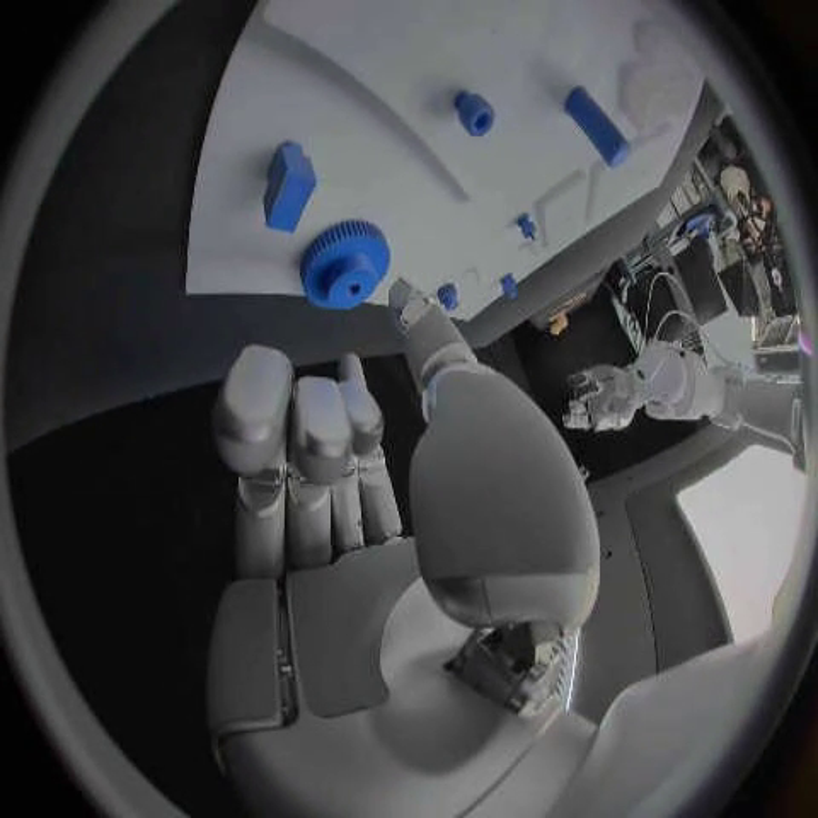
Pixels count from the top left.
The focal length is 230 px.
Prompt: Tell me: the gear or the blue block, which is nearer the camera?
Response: The blue block.

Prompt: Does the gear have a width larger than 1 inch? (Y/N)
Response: Y.

